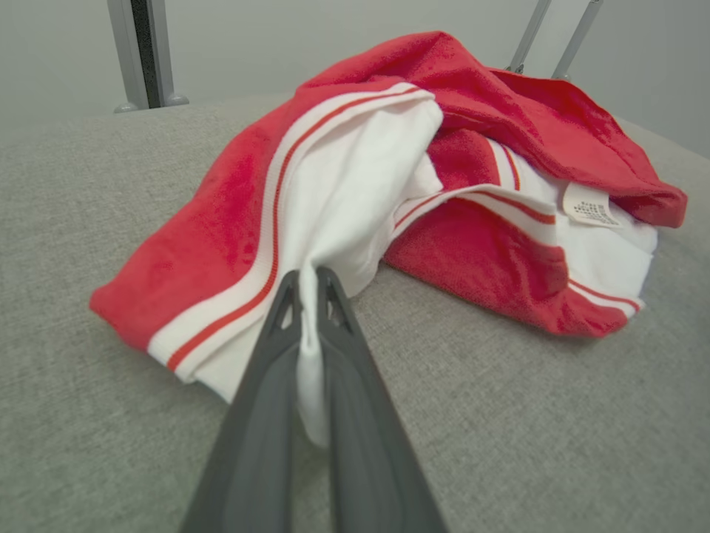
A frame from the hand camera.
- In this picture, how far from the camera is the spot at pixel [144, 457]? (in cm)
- Roughly 9.5 centimeters.
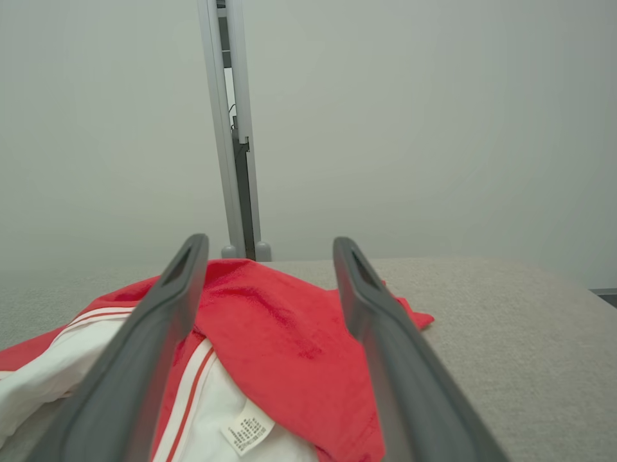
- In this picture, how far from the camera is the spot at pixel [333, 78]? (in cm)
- Roughly 67.9 centimeters.
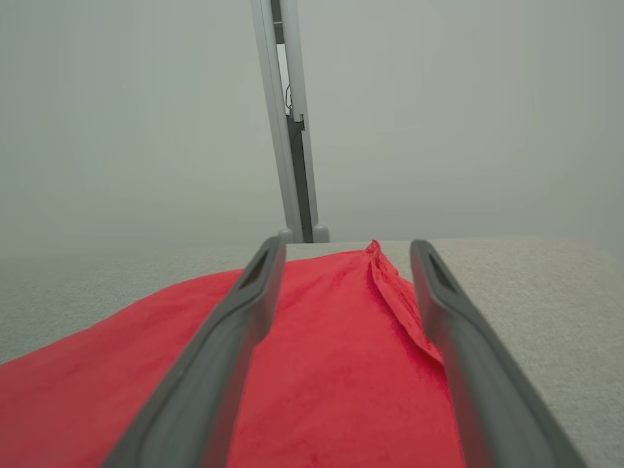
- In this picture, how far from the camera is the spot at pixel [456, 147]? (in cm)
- Roughly 68.2 centimeters.
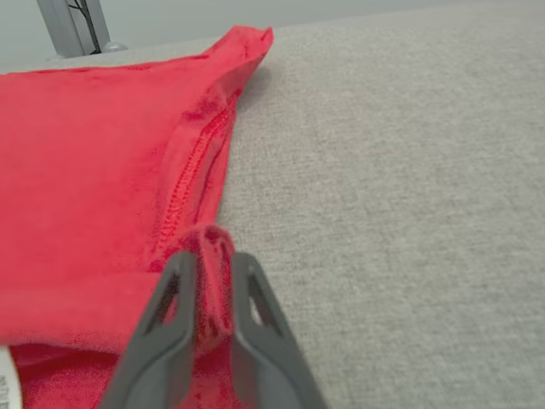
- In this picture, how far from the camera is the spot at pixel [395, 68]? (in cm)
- Roughly 26.9 centimeters.
